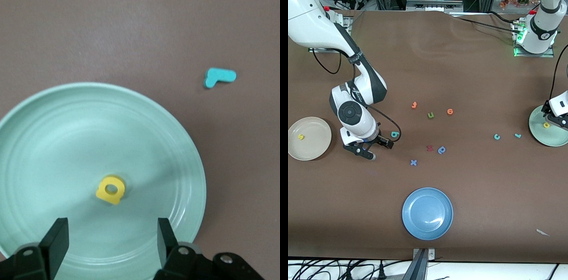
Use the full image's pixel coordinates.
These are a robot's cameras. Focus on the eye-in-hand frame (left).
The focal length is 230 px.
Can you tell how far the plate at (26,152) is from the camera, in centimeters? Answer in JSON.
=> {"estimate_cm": 20.1}
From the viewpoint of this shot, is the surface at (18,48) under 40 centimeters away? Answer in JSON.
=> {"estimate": true}
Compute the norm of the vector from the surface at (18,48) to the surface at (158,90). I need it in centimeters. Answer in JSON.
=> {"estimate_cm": 12.8}
